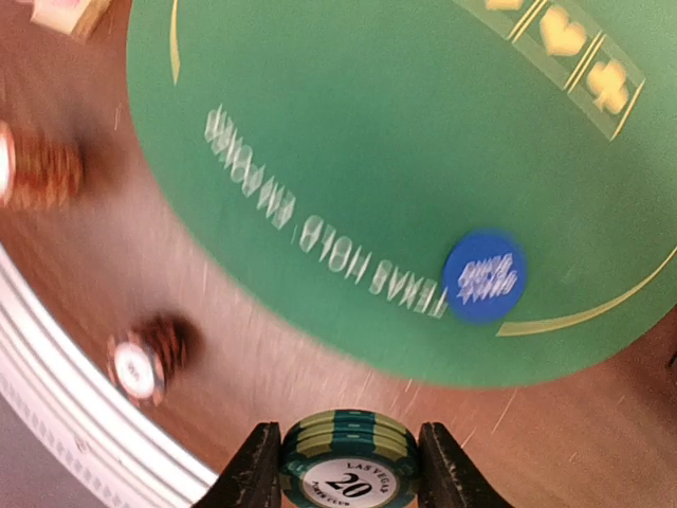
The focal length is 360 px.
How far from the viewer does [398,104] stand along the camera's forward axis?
0.584 ft

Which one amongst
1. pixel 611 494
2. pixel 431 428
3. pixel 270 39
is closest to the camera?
pixel 431 428

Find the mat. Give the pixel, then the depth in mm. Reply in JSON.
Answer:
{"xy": [370, 128], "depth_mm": 180}

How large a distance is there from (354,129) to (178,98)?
10.5 cm

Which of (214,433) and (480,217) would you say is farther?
(214,433)

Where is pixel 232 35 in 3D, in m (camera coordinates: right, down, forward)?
(-0.065, -0.126, 0.177)

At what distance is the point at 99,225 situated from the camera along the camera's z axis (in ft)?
0.631

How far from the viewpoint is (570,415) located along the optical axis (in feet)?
0.638

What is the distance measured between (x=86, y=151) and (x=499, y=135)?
0.255m

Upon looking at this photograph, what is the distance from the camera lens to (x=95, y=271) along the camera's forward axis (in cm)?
19.5

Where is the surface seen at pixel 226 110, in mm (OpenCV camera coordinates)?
(-65, -78, 181)

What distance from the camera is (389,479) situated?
2.78 inches

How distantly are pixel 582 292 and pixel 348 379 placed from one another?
15.1 centimetres

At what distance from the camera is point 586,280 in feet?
0.603

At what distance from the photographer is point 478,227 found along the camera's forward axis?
7.21 inches

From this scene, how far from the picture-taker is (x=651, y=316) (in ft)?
0.605

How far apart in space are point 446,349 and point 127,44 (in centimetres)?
27.6

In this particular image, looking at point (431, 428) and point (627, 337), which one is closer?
point (431, 428)
